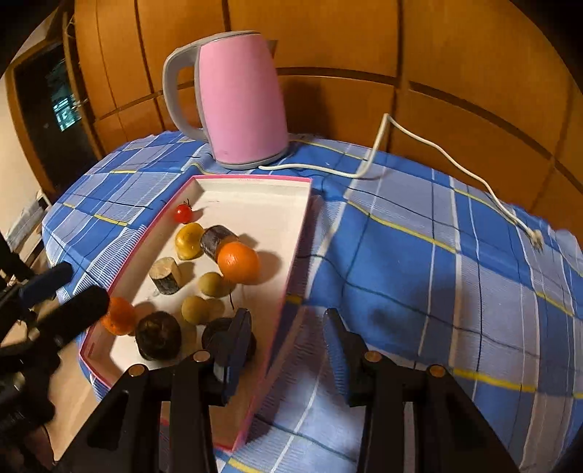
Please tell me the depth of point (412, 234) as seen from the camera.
Approximately 25.4 centimeters
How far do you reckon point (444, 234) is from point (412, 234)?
Approximately 5.5 centimeters
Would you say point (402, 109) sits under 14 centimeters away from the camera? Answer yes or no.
No
